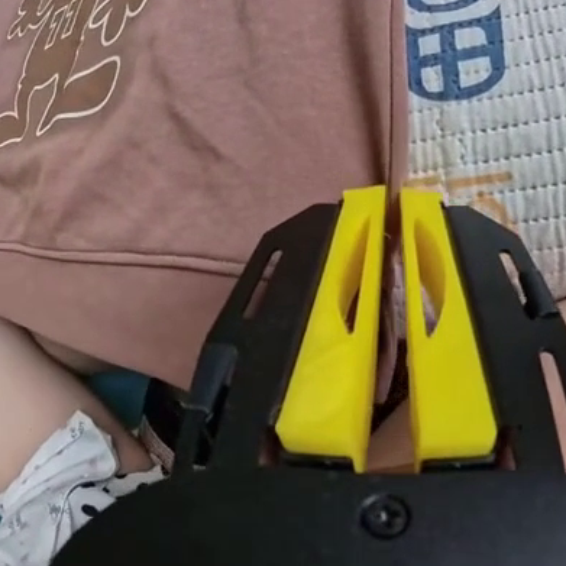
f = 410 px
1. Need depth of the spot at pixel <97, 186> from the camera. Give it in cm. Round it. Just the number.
30
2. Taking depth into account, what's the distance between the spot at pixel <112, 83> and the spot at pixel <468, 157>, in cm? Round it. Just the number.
29
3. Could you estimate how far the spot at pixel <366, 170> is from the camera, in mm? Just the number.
203
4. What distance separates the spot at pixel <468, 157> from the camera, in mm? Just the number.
190
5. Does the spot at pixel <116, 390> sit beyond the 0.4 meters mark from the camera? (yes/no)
yes
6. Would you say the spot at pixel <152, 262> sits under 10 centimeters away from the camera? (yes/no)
no
